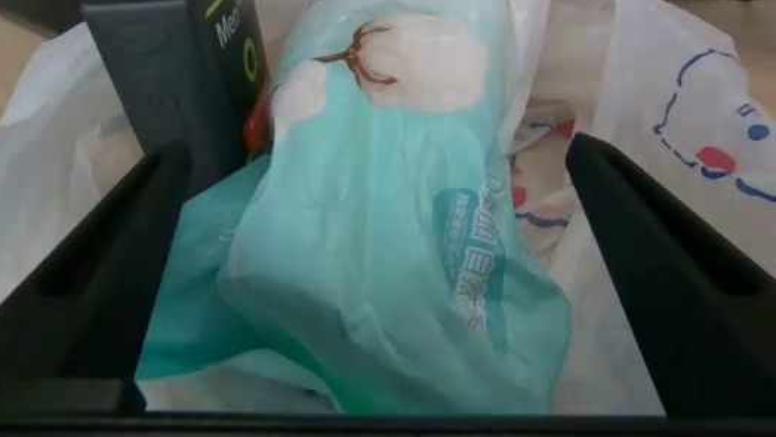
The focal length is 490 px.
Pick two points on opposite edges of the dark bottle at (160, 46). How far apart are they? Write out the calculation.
True span ≈ 5.1 cm
Edge pixels: (102, 58), (258, 27)
Span in pixels = sqrt((258 - 102)^2 + (58 - 27)^2) = 159 px
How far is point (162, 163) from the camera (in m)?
0.109
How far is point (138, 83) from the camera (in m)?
0.139
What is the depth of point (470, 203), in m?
0.108
